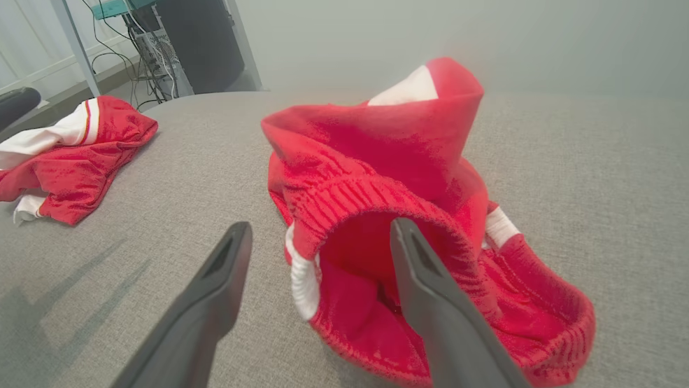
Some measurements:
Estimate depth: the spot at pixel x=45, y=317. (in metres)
about 0.24 m
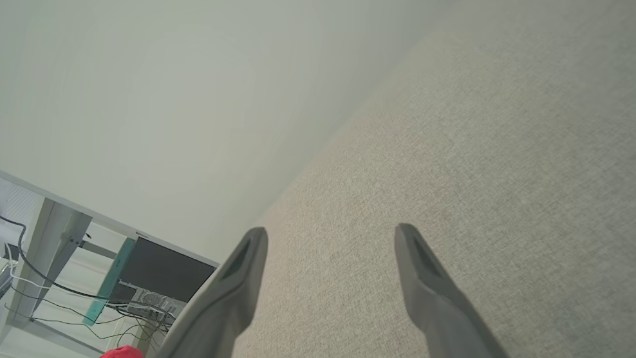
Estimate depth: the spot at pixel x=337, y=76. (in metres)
about 0.70 m
